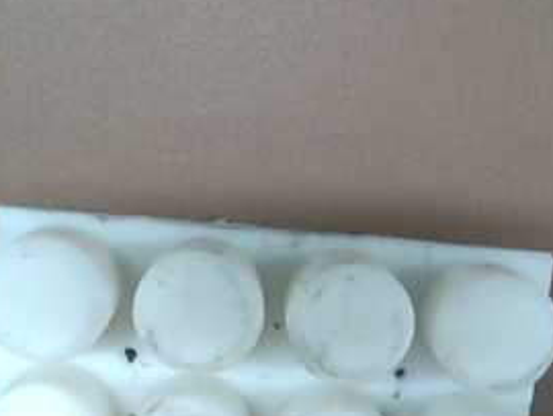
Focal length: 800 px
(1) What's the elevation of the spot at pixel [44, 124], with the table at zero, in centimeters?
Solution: 0.0 centimeters
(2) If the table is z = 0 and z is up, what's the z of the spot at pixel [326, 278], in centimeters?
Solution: 2.0 centimeters
